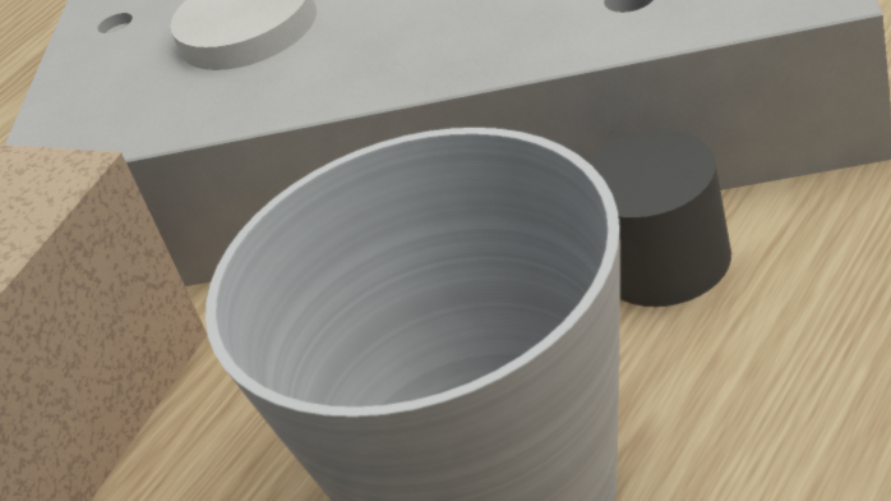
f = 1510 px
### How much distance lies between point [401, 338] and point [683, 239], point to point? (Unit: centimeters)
7

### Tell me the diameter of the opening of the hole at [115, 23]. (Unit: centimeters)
1

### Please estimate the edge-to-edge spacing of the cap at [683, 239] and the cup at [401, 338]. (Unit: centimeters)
3

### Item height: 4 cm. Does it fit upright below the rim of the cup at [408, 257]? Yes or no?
Yes.

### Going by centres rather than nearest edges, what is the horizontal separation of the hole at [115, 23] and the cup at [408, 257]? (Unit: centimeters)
19

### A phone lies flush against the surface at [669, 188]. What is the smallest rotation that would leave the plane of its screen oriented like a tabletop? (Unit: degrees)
0

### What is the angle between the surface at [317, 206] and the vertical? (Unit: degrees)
9

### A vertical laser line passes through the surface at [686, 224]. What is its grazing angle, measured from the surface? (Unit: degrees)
0

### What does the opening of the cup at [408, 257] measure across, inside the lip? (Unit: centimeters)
7

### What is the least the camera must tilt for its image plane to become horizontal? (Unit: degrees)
52

